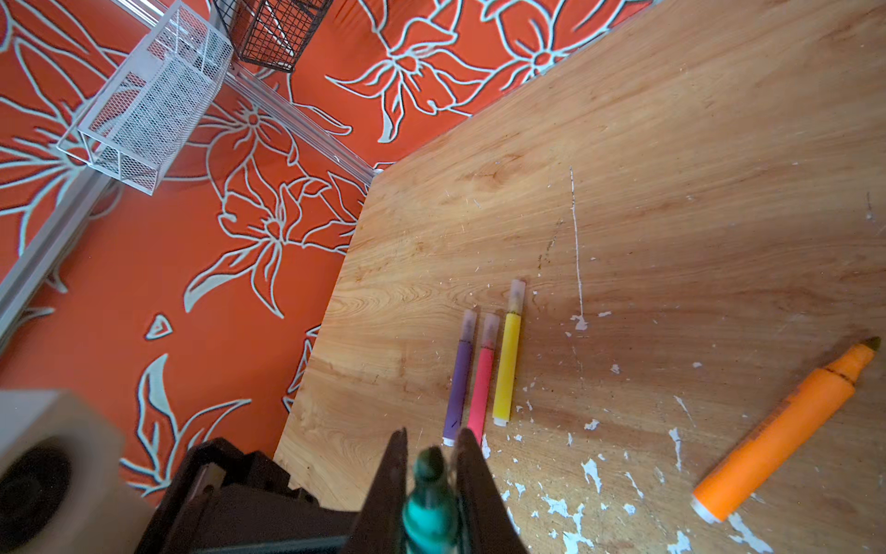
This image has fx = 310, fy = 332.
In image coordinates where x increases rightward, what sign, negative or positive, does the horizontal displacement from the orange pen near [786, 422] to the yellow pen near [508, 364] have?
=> Negative
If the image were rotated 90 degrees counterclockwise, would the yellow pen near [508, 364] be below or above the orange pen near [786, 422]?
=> Below
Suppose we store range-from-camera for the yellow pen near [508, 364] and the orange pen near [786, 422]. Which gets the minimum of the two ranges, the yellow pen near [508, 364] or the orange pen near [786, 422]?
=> The orange pen
